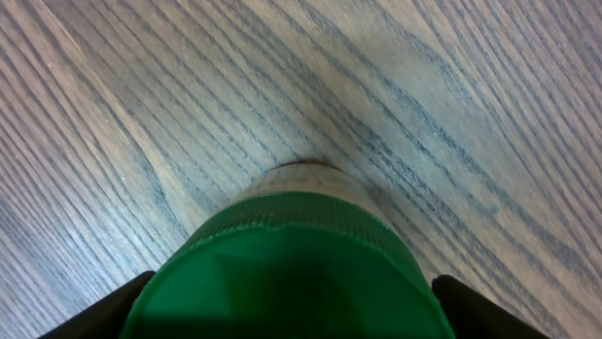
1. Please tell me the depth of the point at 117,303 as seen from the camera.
Around 7.1 centimeters.
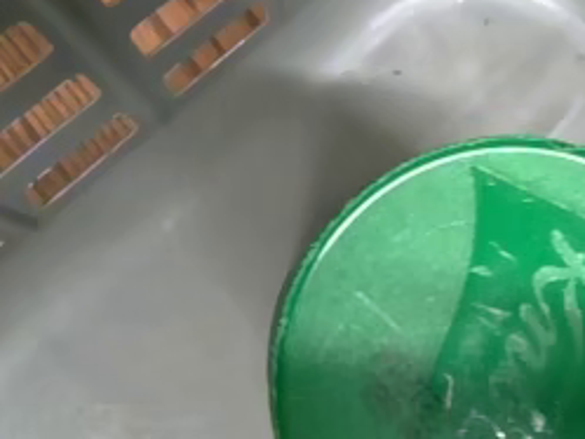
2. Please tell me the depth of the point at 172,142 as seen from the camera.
Around 17.5 centimeters.
